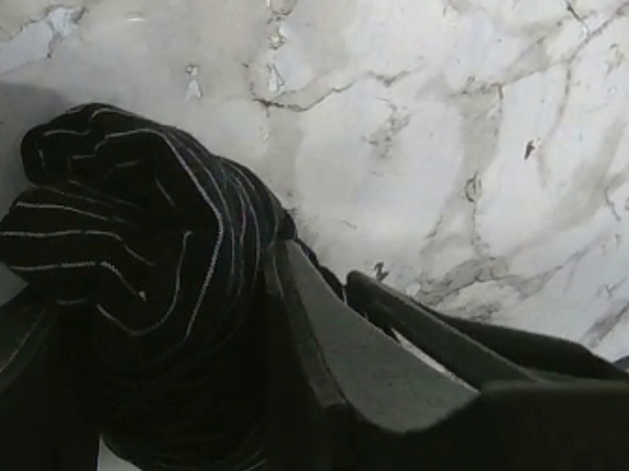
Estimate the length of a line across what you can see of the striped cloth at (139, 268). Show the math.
True size ~ 6.3 cm
Edges: (118, 454), (156, 124)
Size in the image = sqrt((156 - 118)**2 + (454 - 124)**2) = 332 px
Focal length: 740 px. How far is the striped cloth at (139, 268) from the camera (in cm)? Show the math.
Distance from the camera = focal length * true size / size in the image = 740 * 6.3 / 332 = 14.0 cm
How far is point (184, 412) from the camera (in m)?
0.13
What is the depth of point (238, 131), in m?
0.17
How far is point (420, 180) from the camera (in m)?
0.23
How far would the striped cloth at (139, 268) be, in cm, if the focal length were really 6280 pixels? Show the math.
Distance from the camera = focal length * true size / size in the image = 6280 * 6.3 / 332 = 119.2 cm
